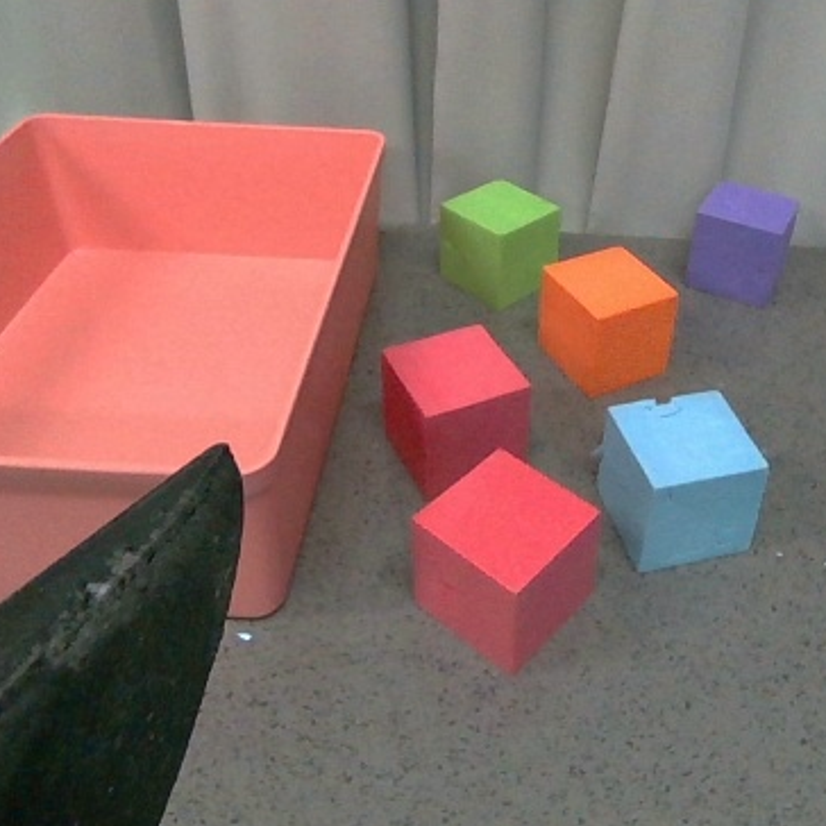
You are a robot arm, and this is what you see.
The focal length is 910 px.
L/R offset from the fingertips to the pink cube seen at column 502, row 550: left: 21 millimeters
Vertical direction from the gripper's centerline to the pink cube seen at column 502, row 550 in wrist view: down
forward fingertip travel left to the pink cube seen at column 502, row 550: 199 millimeters
